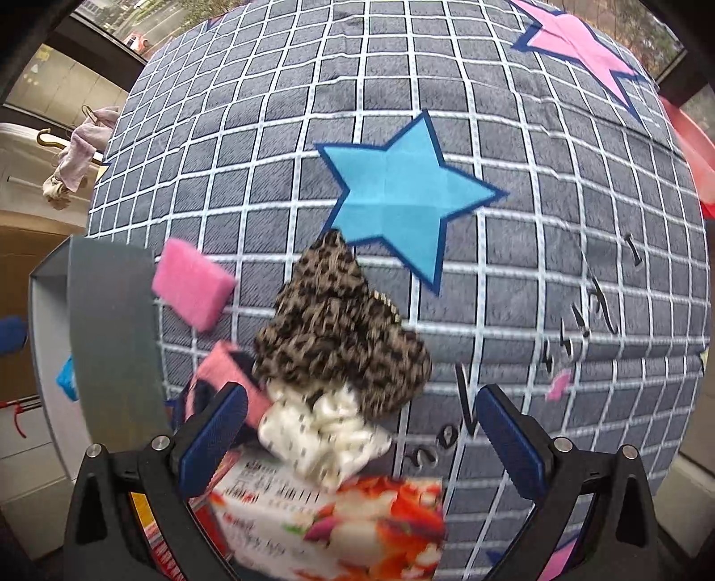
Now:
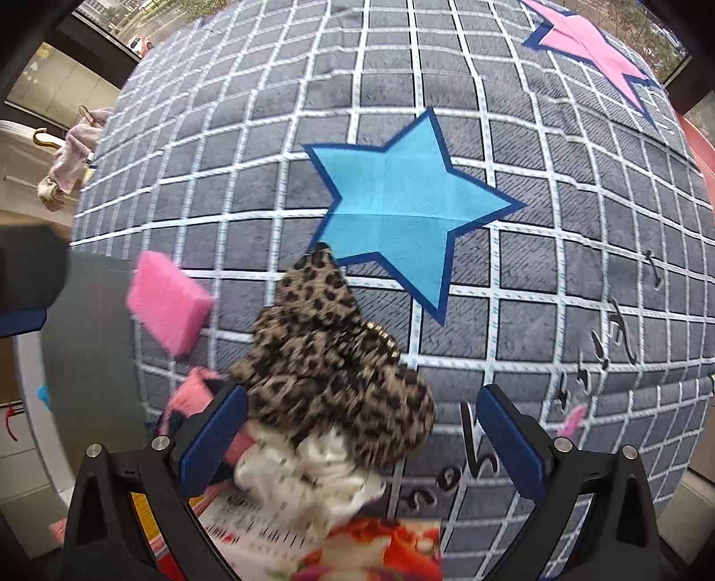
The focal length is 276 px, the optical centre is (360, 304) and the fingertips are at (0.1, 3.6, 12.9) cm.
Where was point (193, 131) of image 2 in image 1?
[209, 130]
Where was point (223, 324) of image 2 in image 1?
[244, 302]
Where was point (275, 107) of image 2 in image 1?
[286, 109]
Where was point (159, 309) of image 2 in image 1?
[185, 291]
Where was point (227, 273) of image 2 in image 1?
[248, 256]
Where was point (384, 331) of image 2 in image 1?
[388, 300]
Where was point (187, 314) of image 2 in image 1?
[212, 294]
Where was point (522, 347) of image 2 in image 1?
[508, 315]
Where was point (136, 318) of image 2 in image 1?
[160, 302]
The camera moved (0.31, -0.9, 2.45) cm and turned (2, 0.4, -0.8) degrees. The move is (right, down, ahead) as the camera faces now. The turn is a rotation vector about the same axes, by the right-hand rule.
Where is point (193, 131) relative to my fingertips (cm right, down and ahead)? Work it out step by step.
Match in image 1: (209, 130)
Lens distortion: too large to triangulate
Depth by eye ≈ 16.2 cm
Right of the camera ≈ -13.7 cm
Down from the camera ≈ -14.3 cm
From the fingertips = (right, down, depth) − fingertips = (-13.7, -14.3, 16.2) − (0.1, 3.6, 12.9) = (-13.8, -17.9, 3.3) cm
Is that point where the fingertips would close? no
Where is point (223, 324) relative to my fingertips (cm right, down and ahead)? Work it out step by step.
Match in image 1: (244, 302)
Lens distortion: too large to triangulate
Depth by eye ≈ 15.7 cm
Right of the camera ≈ -8.6 cm
Down from the camera ≈ 1.2 cm
From the fingertips = (right, down, depth) − fingertips = (-8.6, 1.2, 15.7) − (0.1, 3.6, 12.9) = (-8.7, -2.4, 2.8) cm
Is that point where the fingertips would close? no
